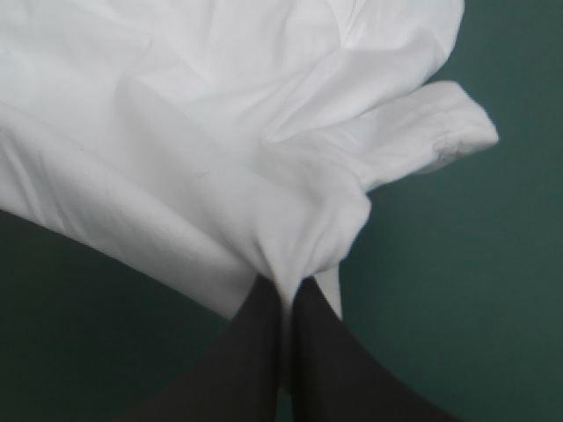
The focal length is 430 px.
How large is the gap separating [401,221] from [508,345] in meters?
0.096

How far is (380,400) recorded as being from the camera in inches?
2.55

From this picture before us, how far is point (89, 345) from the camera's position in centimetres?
29.0

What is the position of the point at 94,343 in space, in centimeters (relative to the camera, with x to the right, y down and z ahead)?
(-12.3, 10.1, 28.9)

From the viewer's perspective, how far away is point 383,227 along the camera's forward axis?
10.60 inches

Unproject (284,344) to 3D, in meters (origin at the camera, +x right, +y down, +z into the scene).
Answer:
(0.001, 0.037, 0.105)

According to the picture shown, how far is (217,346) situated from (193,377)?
0.011m

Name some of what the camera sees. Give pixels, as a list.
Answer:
- T-shirt [203,114]
- hemmed sleeve [444,133]

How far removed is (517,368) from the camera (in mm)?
261

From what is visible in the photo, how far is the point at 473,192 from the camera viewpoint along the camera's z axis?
264 mm

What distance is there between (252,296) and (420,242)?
0.619ft

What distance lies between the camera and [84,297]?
290 mm

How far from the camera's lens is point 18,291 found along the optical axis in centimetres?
29.4

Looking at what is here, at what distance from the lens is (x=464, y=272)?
26.4cm

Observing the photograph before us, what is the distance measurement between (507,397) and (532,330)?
0.143 ft
